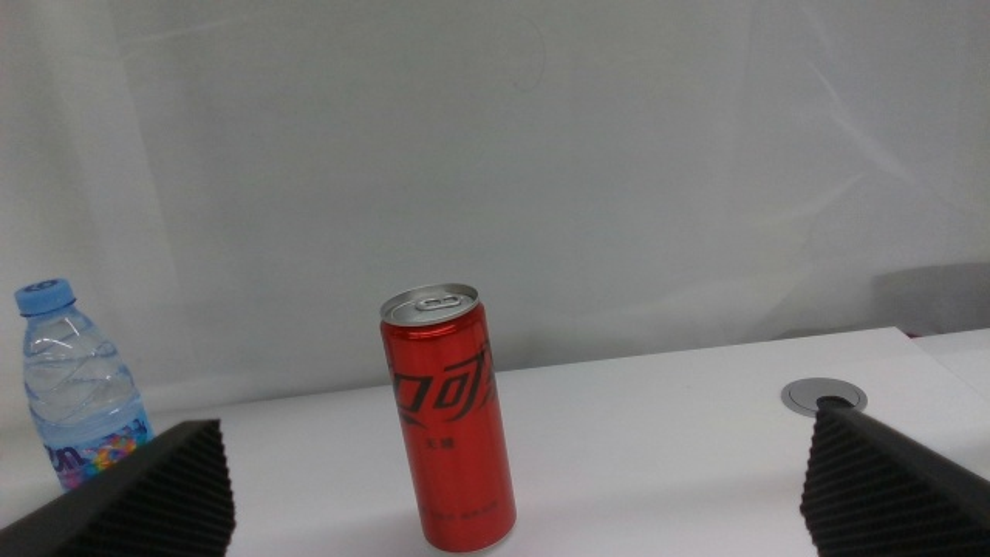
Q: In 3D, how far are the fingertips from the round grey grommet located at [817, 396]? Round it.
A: About 45 cm.
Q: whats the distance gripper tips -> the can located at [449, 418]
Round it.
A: About 25 cm.
